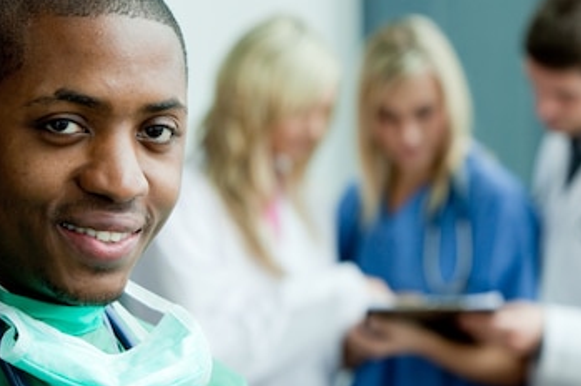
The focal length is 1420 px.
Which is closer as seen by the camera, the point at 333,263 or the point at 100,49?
the point at 100,49

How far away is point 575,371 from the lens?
2.47 meters

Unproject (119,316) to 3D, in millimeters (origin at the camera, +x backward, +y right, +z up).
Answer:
(-1036, -125, -90)

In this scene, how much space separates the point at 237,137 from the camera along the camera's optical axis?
8.29 ft

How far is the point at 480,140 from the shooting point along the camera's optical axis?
400 centimetres

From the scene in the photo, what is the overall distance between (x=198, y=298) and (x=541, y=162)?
2.78ft

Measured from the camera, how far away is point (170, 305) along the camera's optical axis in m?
1.05

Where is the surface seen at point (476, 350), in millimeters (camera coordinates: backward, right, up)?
(-2532, 331, -279)

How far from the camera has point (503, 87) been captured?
3.99 meters

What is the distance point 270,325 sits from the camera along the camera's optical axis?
248 cm

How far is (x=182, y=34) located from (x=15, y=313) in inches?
8.7

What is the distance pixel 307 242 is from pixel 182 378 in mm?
1664

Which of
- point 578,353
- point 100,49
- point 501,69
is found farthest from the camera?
point 501,69

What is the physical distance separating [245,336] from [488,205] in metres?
0.51

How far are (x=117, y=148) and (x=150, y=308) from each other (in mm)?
225

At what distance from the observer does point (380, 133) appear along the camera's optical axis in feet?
8.83

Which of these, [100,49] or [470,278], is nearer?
[100,49]

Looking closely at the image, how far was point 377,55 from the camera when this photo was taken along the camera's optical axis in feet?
8.87

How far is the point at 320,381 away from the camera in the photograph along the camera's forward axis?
2616mm

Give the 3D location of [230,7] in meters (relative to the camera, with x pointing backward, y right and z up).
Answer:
(-4.53, -0.19, 0.59)

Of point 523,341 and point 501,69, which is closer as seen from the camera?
point 523,341

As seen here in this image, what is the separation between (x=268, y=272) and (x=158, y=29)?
1.63m

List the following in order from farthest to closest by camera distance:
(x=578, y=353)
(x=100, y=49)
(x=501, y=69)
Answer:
(x=501, y=69) > (x=578, y=353) > (x=100, y=49)
